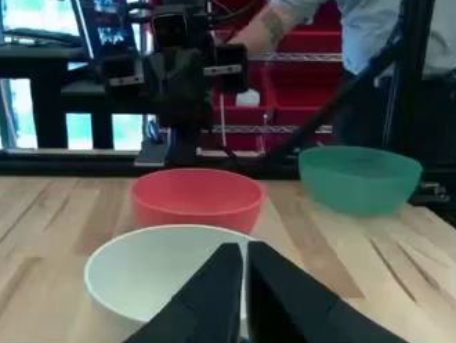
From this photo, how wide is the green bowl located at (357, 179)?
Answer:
Approximately 15.8 centimeters.
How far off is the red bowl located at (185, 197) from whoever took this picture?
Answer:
About 56.0 centimeters from the camera.
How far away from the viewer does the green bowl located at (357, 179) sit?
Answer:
Estimated at 60.1 centimeters.
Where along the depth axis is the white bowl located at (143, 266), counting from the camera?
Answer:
Estimated at 37.5 centimeters.
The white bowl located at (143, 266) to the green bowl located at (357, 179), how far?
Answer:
It's about 35.4 centimeters.
